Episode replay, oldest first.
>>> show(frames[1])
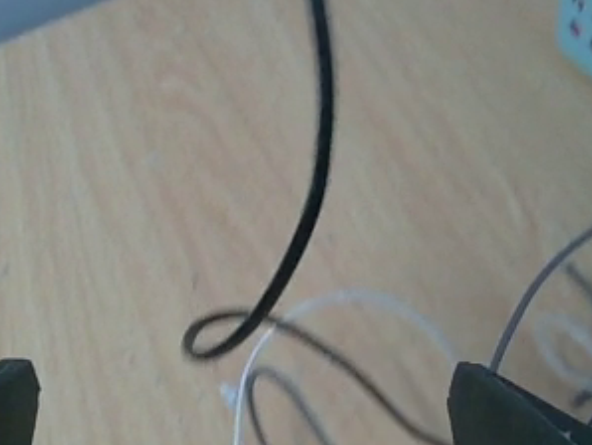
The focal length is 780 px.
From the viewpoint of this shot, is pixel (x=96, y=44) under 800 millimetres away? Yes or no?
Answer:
yes
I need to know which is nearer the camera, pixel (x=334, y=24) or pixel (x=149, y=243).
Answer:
pixel (x=149, y=243)
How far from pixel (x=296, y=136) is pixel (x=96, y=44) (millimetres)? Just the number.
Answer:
153
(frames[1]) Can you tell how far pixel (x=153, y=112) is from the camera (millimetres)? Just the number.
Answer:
422
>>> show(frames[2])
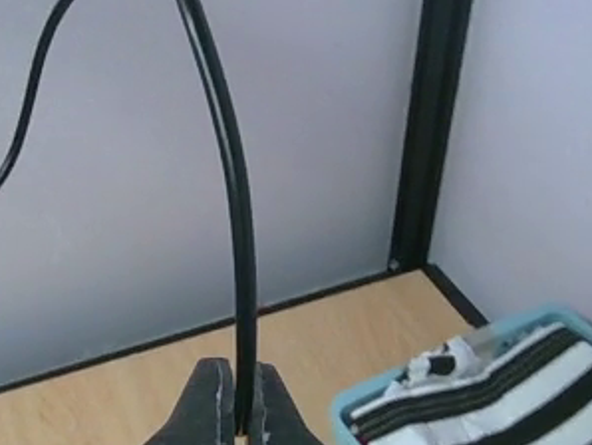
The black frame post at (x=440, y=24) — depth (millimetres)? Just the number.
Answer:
643
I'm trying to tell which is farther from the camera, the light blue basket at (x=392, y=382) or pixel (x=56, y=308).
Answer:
pixel (x=56, y=308)
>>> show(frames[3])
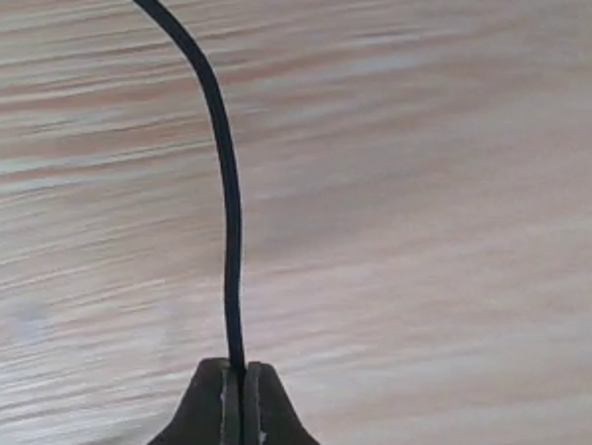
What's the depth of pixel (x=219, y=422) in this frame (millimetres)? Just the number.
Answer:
106
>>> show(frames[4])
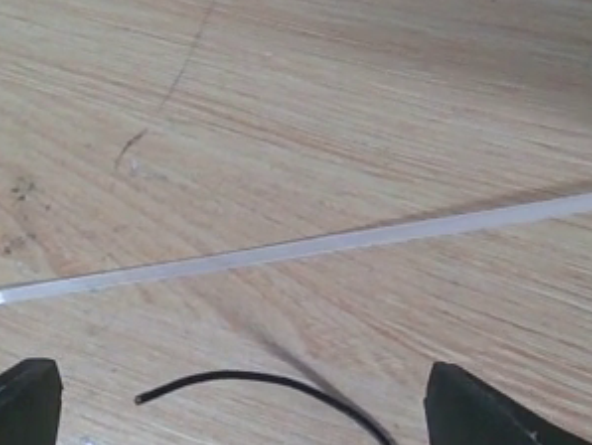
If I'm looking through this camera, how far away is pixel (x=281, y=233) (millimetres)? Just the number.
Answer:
239
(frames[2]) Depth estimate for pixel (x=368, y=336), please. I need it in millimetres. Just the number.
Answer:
665
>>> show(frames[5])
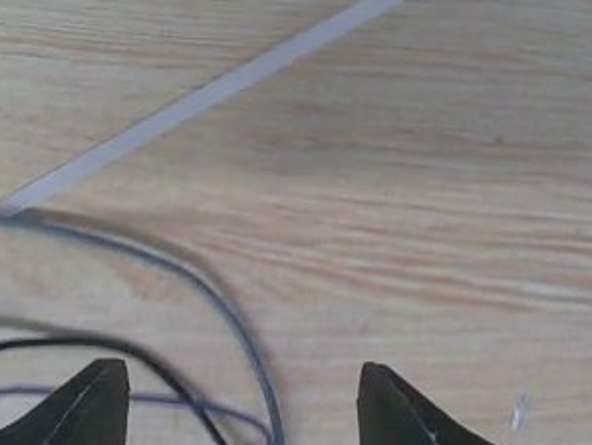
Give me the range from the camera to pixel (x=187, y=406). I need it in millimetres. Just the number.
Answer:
208
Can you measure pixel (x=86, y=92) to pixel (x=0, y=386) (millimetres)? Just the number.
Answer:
81
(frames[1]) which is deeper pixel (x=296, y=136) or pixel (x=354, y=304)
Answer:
pixel (x=296, y=136)
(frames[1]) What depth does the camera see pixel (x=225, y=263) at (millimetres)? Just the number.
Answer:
352
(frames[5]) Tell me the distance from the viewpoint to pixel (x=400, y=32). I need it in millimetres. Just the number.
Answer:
196
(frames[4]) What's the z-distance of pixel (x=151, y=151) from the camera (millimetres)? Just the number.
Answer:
249
